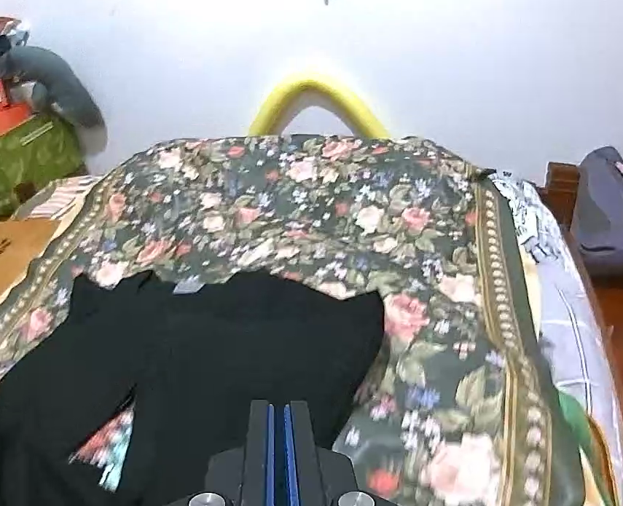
Checking: how far is the point at x=216, y=176 from my camera right now, in centimetres? Round it. -> 78 centimeters
From this vantage point, how far off is the point at x=619, y=287, in centimetres? Round it. -> 119 centimeters
Which has the larger distance to the camera, the point at x=515, y=153 or the point at x=145, y=476? -> the point at x=515, y=153
What's the camera's distance to the point at x=561, y=266, in centimetres? Round it. -> 57 centimeters
Does the point at x=600, y=418 lie beyond 76 centimeters of the camera? (Y/N) -> N
The point at x=515, y=153 and the point at x=600, y=418: distance, in centimetres? Round it. -> 125 centimeters
I need the actual distance from the point at x=619, y=287 to the point at x=284, y=247, not the on-screen one. Answer in centimetres. Round it. -> 121 centimeters
